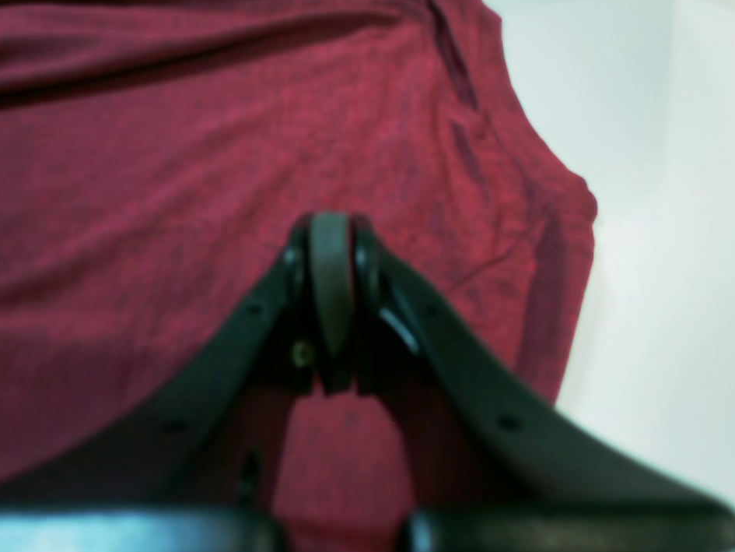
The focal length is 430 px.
distance camera the point at 80,403
The range from the camera to the point at 80,403 is 14.1 cm.

Camera-to-point at 314,258 range?
From the viewpoint of this photo, the point at 314,258 is 9.4 cm away.

I want to know how far the point at 502,446 is from the camera.
The estimated depth of the point at 502,446 from the camera is 5.4 cm.

Tell me if the point at 67,423 is nearer to the camera than 9.5 cm. (yes/no)
no

Do you think the point at 514,388 or the point at 196,280 is closer to the camera?
Between the point at 514,388 and the point at 196,280, the one more in the foreground is the point at 514,388.

Range to the point at 432,333?
Measured from the camera, the point at 432,333 is 7.7 cm away.

Now find how far the point at 514,388 is from the point at 196,280.
Straight-line distance, the point at 196,280 to the point at 514,388: 13.7 cm.

